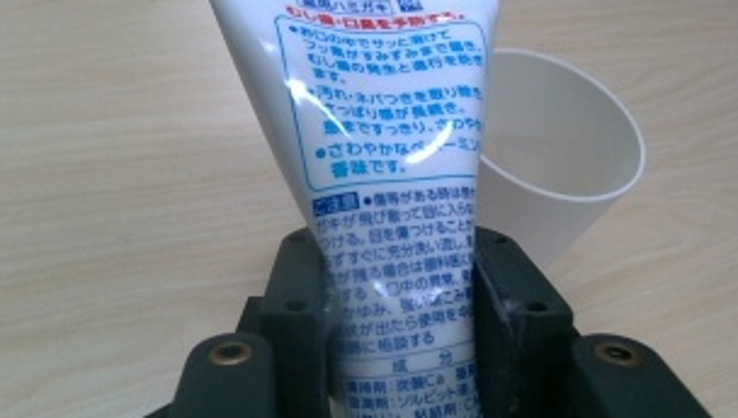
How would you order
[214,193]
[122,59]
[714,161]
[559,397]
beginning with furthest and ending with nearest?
[714,161] > [122,59] > [214,193] > [559,397]

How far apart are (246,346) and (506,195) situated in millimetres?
127

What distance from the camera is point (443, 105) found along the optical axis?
0.09 metres

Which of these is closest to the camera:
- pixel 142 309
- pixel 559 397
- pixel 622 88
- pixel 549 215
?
pixel 559 397

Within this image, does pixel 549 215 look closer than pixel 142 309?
Yes

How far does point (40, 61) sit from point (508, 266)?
0.992ft

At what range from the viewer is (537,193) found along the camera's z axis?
171 mm

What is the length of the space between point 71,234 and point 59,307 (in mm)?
36

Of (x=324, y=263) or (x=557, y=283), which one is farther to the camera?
(x=557, y=283)

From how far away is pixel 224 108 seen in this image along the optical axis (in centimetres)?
29.8

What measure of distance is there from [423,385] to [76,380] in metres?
0.17

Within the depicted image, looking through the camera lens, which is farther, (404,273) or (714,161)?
(714,161)

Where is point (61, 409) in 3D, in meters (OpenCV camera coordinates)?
(-0.115, 0.075, 0.188)

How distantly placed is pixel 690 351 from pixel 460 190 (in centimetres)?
23.7

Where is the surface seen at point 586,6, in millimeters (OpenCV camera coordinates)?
(181, -169, 457)

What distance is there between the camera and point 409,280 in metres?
0.09

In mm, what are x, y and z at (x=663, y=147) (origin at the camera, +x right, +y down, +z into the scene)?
(195, -41, 360)

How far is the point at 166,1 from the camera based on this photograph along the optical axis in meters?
0.34

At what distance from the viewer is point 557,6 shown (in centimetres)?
44.7

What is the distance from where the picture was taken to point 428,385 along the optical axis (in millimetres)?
85

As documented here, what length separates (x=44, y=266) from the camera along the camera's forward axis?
0.22 m

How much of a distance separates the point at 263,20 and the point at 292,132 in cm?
2.0

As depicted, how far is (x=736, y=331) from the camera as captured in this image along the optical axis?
0.28 meters
